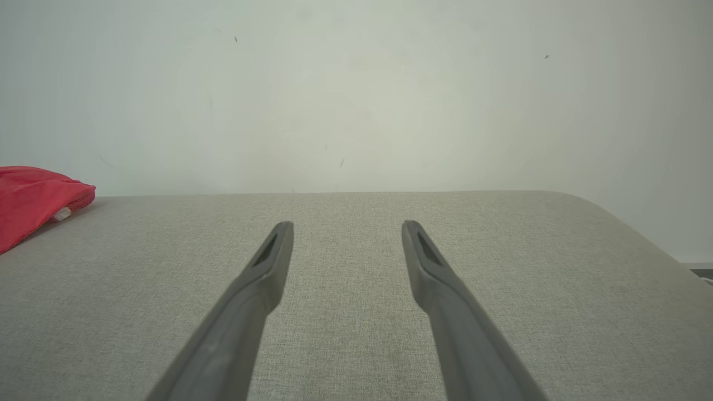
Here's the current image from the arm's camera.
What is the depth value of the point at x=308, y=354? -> about 19.5 centimetres
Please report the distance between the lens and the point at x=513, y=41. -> about 44.7 centimetres
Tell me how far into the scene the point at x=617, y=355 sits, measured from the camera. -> about 18.6 centimetres
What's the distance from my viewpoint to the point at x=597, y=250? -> about 29.1 centimetres
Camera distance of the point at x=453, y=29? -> about 44.6 centimetres
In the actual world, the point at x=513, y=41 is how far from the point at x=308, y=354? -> about 54.3 centimetres
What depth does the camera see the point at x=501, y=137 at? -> about 51.7 centimetres
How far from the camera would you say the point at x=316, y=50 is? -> about 47.3 centimetres
